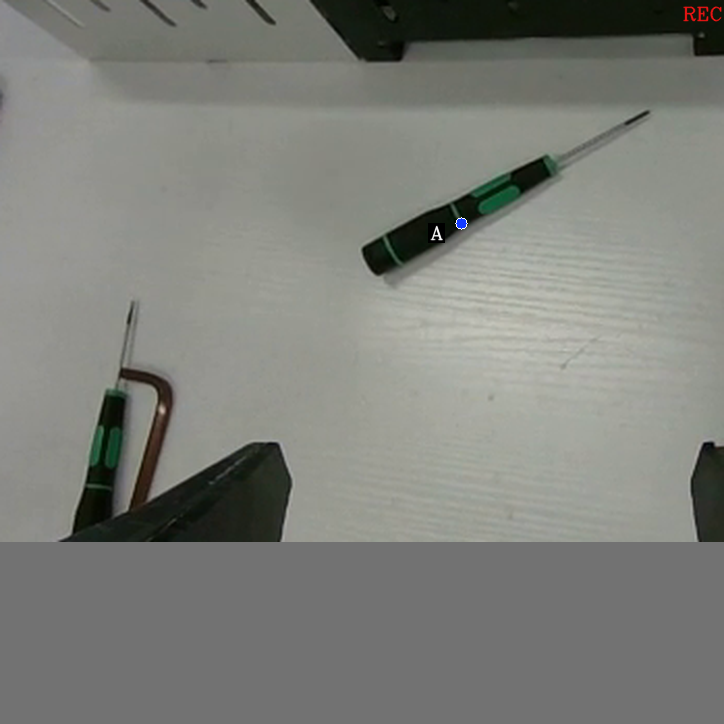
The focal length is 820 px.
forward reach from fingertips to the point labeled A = 8.3 inches
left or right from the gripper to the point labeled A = Left
